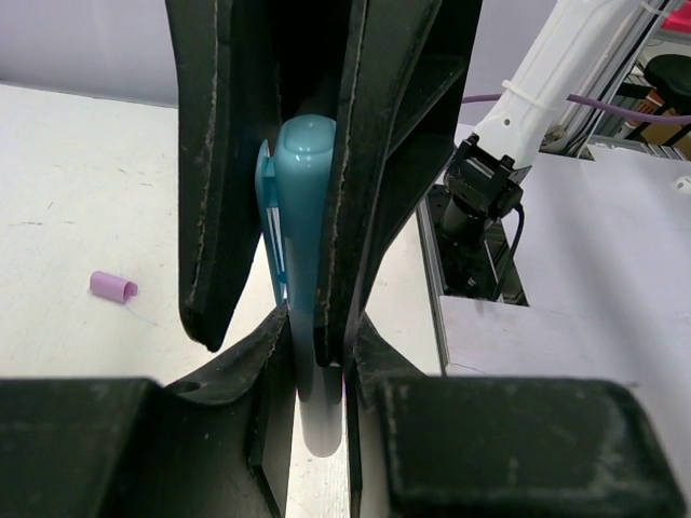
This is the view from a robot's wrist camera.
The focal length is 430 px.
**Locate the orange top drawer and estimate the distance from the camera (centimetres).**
Not in this picture.

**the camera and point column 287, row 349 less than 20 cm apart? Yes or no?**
Yes.

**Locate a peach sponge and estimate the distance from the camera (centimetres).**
Not in view.

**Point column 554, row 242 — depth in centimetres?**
~61.8 cm.

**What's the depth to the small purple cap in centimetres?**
~43.1 cm.

